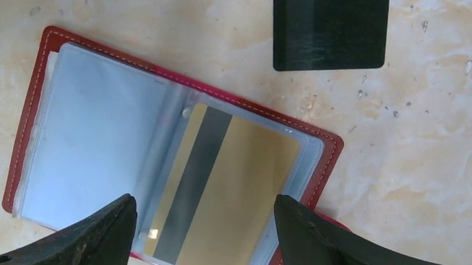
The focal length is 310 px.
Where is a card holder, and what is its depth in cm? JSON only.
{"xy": [89, 126], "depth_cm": 15.6}
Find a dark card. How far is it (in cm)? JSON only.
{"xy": [331, 24], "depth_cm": 14.8}
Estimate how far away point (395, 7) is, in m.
0.145
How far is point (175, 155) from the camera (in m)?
0.157
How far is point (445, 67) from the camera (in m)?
0.150
